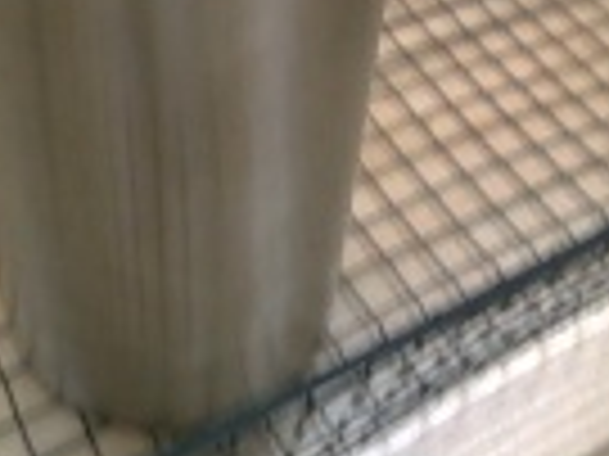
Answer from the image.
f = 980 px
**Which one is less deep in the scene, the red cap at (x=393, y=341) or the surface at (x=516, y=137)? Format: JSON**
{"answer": null}

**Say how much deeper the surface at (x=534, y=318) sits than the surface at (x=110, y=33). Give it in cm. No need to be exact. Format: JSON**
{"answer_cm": 13}

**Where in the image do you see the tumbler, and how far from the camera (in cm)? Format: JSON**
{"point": [155, 115], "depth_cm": 15}

